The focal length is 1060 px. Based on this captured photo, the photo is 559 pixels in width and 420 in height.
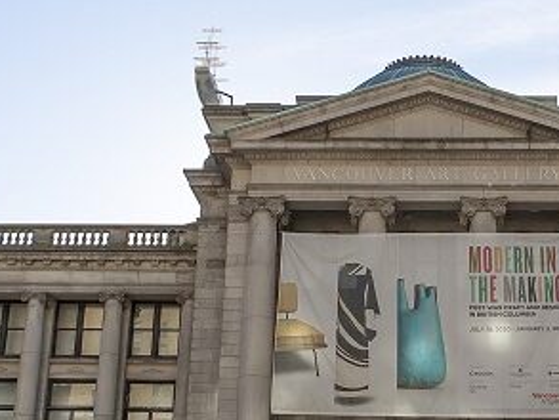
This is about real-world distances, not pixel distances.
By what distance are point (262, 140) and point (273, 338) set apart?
23.2ft

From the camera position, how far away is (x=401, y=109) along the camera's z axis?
125 ft

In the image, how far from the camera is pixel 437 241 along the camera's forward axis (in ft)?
117

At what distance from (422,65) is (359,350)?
14890mm

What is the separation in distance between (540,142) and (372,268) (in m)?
7.50

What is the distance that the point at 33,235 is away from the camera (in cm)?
4338

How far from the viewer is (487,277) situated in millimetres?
34899

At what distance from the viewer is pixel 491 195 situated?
36.5 metres

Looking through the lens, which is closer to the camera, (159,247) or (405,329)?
(405,329)

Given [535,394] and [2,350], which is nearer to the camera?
[535,394]

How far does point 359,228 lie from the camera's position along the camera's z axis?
36972 mm

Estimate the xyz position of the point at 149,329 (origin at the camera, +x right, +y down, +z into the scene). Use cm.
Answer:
(-488, 458, 4208)

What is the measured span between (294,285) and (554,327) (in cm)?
876

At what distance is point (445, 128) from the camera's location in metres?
37.7

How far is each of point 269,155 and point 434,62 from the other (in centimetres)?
1039

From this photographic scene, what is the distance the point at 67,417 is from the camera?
4123 centimetres

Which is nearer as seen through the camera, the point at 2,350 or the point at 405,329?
the point at 405,329

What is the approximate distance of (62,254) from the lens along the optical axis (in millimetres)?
42227

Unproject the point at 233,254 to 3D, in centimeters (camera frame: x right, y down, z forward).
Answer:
(-153, 156, 3776)

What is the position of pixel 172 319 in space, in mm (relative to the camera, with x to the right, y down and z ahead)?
(-4025, 4234, 42108)

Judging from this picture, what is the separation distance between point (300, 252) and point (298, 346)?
323cm
